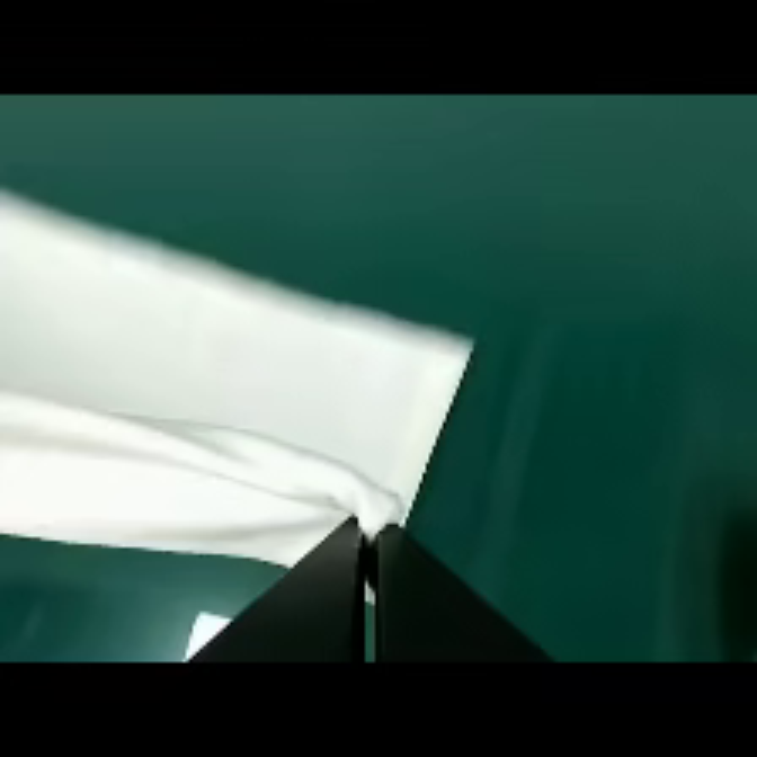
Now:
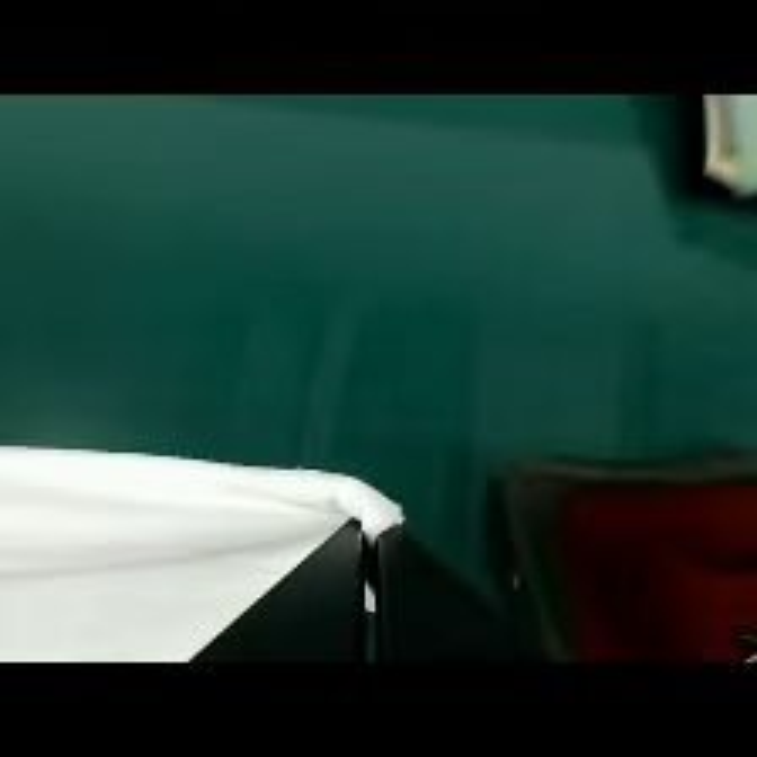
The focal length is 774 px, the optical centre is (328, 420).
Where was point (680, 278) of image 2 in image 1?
out of view
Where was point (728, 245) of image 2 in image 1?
out of view
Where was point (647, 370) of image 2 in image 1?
out of view
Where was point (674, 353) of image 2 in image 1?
out of view
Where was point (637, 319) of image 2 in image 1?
out of view
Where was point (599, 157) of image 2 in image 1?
out of view
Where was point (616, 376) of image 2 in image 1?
out of view
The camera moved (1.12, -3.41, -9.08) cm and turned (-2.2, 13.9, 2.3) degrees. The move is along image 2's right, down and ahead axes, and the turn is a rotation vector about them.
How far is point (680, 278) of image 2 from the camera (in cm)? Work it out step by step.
In image 1: out of view, so can't triangulate
Estimated depth: about 62.5 cm
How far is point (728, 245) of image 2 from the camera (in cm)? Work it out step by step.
In image 1: out of view, so can't triangulate
Estimated depth: about 63.4 cm
